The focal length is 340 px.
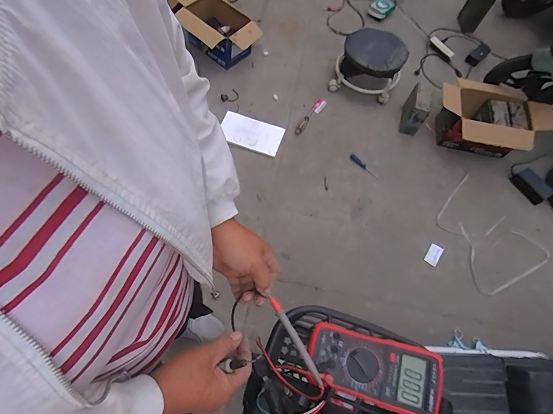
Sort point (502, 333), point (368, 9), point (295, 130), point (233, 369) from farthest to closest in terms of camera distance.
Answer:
point (368, 9)
point (295, 130)
point (502, 333)
point (233, 369)

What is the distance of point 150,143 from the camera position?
0.741 feet

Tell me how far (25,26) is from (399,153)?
1.599 meters

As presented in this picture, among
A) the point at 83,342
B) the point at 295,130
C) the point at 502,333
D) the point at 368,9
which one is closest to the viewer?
the point at 83,342

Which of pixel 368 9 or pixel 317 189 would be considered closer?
pixel 317 189

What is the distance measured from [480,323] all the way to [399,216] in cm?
51.3

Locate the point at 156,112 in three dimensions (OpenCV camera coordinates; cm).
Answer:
(-8.6, -6.7, 23.5)

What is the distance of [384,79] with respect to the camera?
70.32 inches

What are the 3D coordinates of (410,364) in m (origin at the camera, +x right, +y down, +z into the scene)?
(0.192, 0.228, 0.504)

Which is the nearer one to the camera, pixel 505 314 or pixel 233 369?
pixel 233 369

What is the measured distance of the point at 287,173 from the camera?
63.05 inches

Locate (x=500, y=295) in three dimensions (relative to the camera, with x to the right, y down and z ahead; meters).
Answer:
(0.910, 0.364, 1.451)

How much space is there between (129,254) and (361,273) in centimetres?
129.9

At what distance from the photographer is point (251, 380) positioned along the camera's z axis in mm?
502

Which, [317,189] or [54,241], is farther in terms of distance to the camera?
[317,189]

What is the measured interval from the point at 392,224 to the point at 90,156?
4.798ft

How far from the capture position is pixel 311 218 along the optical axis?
1.501 meters

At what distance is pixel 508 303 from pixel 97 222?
1664 mm

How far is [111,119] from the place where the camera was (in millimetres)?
199

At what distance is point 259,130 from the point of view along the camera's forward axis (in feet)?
5.476

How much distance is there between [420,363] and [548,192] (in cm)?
159.4

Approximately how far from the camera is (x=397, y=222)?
1517 millimetres

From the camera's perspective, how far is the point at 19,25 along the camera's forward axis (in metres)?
0.155
